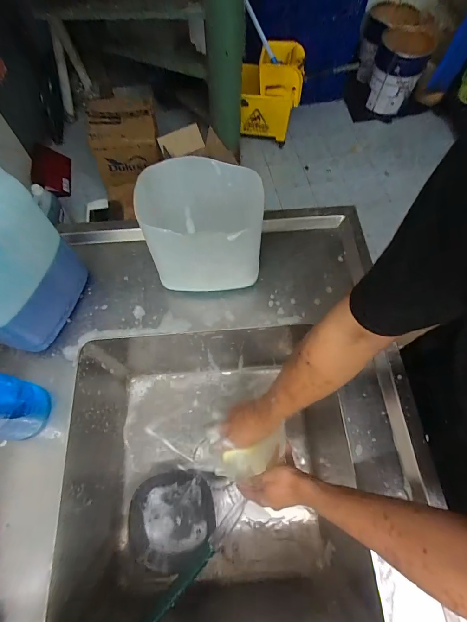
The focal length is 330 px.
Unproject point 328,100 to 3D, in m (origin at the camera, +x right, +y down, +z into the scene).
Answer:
(0.606, -1.349, 2.052)

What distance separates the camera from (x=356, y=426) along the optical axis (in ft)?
1.80

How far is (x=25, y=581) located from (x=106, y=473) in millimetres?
304

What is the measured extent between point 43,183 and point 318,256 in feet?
6.81

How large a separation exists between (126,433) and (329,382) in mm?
581

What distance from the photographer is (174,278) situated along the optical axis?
1.989 ft

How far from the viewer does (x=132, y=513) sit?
0.74 metres

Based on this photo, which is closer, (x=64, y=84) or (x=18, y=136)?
(x=18, y=136)

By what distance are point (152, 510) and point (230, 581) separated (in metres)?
0.21

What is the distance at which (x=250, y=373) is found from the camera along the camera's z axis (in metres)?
0.88

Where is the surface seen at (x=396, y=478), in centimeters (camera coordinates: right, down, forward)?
(25.2, 25.9, 51.8)

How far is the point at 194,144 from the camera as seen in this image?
4.657ft

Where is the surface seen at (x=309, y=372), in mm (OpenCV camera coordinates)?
(107, 86, 463)

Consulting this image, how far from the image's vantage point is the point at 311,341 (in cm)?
44.5

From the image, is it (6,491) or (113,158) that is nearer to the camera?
(6,491)

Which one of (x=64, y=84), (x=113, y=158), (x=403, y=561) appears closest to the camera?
(x=403, y=561)

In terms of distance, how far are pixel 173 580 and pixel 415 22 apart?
2.98 metres

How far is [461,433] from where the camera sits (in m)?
0.48

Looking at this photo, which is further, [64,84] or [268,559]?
[64,84]

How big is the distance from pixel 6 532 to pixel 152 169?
58.6cm

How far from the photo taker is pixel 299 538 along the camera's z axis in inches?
29.89

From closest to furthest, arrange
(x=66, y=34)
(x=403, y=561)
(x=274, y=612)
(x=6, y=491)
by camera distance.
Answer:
(x=403, y=561) < (x=6, y=491) < (x=274, y=612) < (x=66, y=34)

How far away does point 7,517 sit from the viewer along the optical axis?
49.8cm
